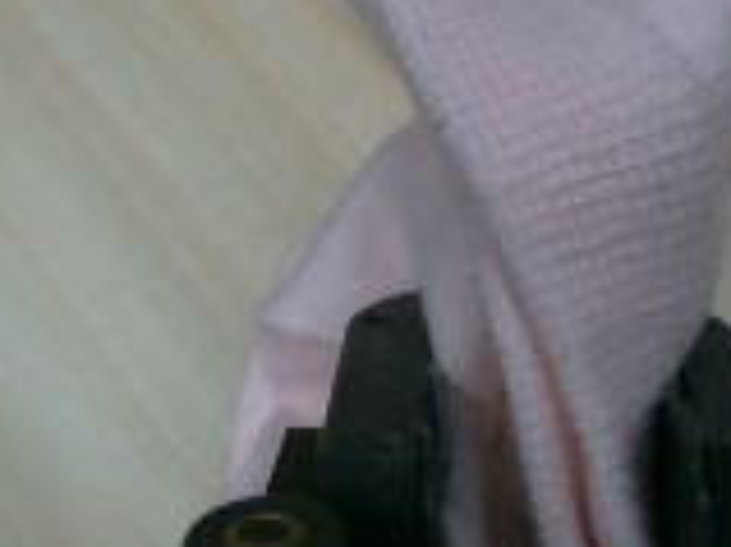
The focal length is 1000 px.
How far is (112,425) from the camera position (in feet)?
0.579

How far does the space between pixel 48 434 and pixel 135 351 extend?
0.021 meters

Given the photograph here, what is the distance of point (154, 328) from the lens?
0.586 feet

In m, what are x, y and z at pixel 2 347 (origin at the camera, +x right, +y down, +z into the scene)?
(-0.064, 0.013, 0.184)

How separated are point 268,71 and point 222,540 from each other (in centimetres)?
12.8

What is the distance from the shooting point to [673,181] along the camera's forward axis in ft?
0.278

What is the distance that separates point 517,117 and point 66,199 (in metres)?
0.122

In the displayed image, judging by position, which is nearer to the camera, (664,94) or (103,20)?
(664,94)

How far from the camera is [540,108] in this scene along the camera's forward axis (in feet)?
0.279

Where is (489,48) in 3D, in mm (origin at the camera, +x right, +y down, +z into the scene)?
(11, -20, 88)

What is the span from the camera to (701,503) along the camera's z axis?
7.4cm

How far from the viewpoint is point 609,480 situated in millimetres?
84

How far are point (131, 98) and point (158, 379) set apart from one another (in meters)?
0.052

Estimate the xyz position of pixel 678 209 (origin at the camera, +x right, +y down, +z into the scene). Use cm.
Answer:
(2.7, -0.6, 8.6)

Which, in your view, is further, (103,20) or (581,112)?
(103,20)

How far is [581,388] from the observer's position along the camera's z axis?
84mm

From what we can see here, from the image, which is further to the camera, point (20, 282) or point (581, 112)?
point (20, 282)

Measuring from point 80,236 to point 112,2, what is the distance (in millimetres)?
45

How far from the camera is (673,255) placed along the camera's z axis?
8.7 centimetres

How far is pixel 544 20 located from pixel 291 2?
0.105 meters

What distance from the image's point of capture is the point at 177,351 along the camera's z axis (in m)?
0.177
